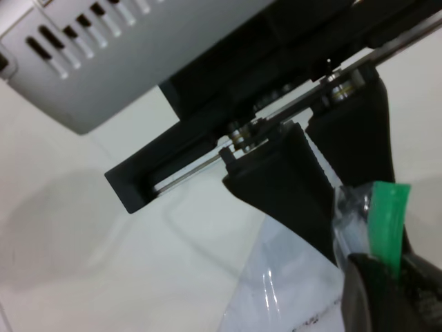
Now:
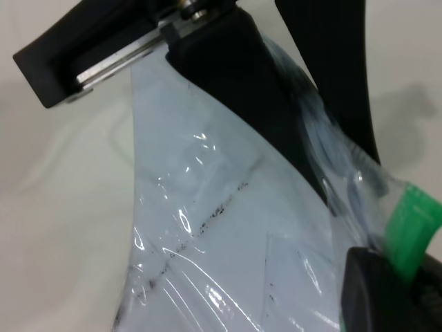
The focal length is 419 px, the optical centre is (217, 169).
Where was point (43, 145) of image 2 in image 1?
[112, 232]
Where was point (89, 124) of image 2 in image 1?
[153, 212]
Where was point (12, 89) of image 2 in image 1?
[87, 181]
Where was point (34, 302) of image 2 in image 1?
out of view
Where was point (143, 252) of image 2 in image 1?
out of view
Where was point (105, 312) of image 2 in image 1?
out of view
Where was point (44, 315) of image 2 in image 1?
out of view
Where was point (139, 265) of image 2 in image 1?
out of view
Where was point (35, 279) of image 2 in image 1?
out of view
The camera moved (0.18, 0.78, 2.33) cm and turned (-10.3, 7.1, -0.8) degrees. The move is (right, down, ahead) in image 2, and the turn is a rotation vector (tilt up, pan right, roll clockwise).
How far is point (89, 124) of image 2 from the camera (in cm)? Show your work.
Same point in image 1: (153, 212)
Lens distortion: small
Without the rotation = (153, 212) rotated by (10.3, -7.1, 0.8) degrees = (99, 135)
Shift in y = 135 - 124 = 11 px
Pixels from centre = 135 - 169 = -34 px
Depth = (focal length × move down - pixels from centre × move ahead) / shift = (419 × 0.78 - (-34) × 2.33) / 11 = (326.82 - (-79.22)) / 11 = 406.04 / 11 = 36.9 cm
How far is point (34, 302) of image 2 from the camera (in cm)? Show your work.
Same point in image 1: out of view, so can't triangulate
Depth by eye ≈ 33.2 cm
